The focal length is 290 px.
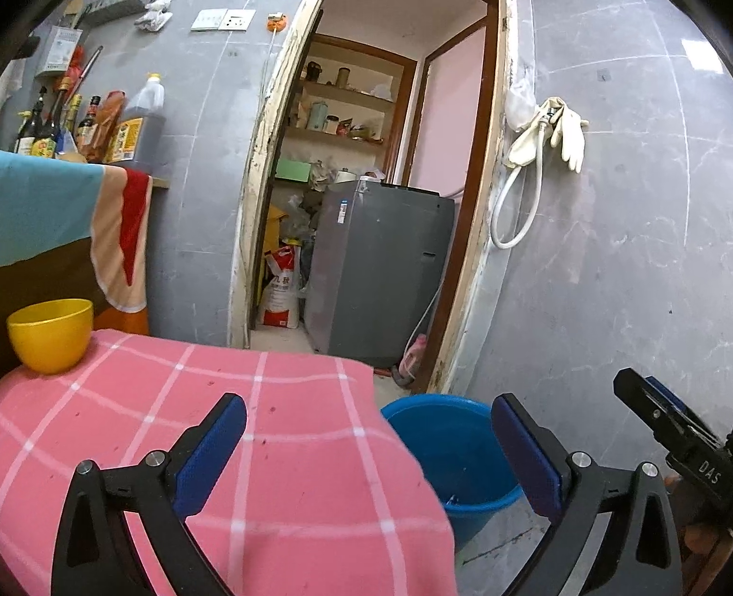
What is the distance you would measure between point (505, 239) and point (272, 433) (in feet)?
3.073

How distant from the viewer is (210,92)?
529 mm

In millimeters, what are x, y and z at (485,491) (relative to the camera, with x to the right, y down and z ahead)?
(230, 366, 436)

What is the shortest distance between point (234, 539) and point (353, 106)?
2.343 metres

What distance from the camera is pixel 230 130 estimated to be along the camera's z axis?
0.587 meters

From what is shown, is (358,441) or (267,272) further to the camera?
(267,272)

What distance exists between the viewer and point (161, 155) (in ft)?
1.772

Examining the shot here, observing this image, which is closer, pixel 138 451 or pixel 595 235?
pixel 138 451

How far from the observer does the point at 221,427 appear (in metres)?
0.085

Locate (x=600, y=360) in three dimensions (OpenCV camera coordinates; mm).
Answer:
(601, 150, 558)

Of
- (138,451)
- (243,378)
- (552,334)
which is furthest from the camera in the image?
(552,334)

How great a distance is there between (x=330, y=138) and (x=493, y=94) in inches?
52.64

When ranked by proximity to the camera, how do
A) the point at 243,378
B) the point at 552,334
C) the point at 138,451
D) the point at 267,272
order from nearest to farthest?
1. the point at 138,451
2. the point at 243,378
3. the point at 552,334
4. the point at 267,272

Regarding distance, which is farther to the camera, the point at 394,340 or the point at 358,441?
the point at 394,340

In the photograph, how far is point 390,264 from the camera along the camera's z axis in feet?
4.085

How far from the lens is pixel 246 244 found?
702 mm

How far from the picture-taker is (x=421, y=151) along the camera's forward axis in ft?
5.589

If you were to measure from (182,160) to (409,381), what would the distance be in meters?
1.222

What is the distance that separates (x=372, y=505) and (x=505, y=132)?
3.497 ft

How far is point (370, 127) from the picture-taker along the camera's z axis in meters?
1.930

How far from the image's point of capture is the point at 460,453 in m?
0.502

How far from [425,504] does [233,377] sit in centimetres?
26.0

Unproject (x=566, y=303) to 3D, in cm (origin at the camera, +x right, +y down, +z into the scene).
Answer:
(57.1, 0.8, 69.2)
